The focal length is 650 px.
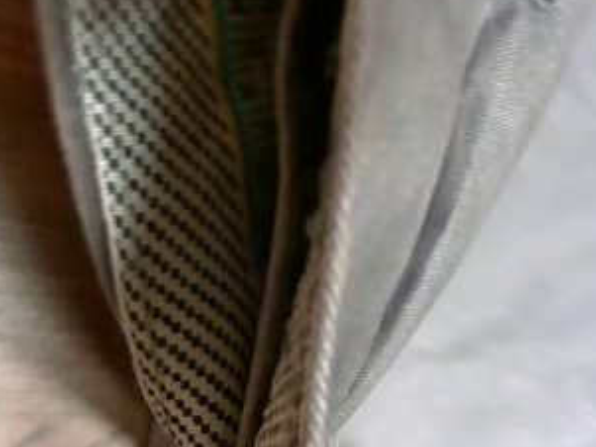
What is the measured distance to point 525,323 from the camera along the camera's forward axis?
1.029ft

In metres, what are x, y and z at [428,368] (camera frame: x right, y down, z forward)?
(0.060, 0.068, 0.303)

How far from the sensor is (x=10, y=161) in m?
0.18

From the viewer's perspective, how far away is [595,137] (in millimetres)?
280

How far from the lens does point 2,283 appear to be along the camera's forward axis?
0.20m

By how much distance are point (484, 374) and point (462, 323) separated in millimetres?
37

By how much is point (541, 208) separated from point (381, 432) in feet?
0.41

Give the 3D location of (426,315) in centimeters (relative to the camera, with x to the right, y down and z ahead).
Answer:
(5.6, 4.1, 28.9)

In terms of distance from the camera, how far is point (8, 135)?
0.18 meters

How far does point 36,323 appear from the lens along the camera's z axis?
0.21 m

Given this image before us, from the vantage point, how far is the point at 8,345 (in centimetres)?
21.1

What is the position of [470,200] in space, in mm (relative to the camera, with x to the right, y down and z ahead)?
(70, -9, 272)

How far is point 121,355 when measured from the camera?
0.755ft

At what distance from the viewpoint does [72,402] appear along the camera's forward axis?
9.12 inches

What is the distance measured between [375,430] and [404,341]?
0.160ft
